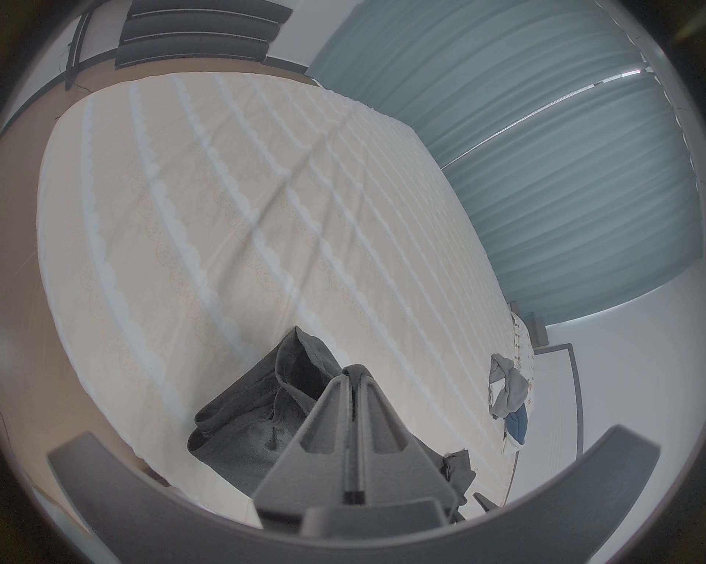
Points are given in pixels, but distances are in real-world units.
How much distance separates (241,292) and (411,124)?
1.624 metres

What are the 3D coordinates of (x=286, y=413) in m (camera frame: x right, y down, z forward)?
(-0.058, 0.118, 0.145)

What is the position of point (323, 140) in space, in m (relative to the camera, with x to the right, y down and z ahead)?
(-0.056, -0.282, 0.324)

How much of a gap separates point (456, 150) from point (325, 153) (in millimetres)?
1294

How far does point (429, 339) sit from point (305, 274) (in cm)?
26.9

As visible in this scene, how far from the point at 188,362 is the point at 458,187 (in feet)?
5.283

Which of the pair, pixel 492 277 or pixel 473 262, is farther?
pixel 492 277

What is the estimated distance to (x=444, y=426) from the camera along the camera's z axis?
0.999ft

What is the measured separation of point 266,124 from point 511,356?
57.58 inches

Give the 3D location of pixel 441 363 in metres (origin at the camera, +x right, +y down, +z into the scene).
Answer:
(0.182, 0.167, 0.350)

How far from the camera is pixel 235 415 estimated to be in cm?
12.6

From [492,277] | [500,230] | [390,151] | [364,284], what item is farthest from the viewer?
[500,230]

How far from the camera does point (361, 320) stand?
253 mm

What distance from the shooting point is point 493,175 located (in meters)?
1.029

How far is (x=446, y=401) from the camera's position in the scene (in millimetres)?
331

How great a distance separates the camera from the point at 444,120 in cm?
100.5

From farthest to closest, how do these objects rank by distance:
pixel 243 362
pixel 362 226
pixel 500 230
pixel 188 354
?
pixel 500 230, pixel 362 226, pixel 243 362, pixel 188 354

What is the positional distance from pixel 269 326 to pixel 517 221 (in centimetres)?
165.0

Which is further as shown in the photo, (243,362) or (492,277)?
(492,277)

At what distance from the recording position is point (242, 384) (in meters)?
0.141

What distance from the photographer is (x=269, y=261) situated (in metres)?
0.195

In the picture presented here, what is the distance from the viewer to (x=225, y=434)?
111 millimetres

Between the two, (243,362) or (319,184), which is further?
(319,184)
